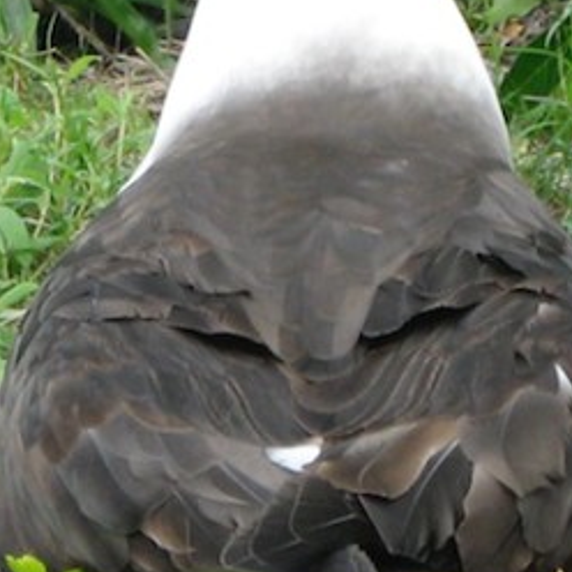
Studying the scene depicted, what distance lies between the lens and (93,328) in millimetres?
7523

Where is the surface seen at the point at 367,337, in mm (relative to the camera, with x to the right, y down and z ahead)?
(106, 67, 7369)

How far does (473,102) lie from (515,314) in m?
1.45

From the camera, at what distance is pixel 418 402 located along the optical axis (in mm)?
7098

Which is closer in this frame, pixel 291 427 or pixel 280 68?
pixel 291 427

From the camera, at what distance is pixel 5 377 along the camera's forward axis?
26.2 ft

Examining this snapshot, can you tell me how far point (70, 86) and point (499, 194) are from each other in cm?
359

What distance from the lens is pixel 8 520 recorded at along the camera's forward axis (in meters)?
7.63

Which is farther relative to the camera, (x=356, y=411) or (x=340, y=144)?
(x=340, y=144)

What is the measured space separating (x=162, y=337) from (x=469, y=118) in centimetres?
148

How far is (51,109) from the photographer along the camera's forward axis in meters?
11.5

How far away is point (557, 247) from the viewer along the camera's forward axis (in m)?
8.05

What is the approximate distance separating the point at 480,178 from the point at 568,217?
2.18 metres

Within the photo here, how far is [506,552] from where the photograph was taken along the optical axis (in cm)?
699

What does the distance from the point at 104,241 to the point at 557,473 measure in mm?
1104

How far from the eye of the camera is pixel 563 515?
719cm

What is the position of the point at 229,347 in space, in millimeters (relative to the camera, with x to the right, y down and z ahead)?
(-73, 79, 7382)

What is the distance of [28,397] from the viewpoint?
24.7 feet

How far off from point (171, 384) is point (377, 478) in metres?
0.52

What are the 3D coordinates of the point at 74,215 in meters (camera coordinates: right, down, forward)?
(-0.39, -0.13, 10.61)

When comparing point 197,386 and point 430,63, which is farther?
point 430,63
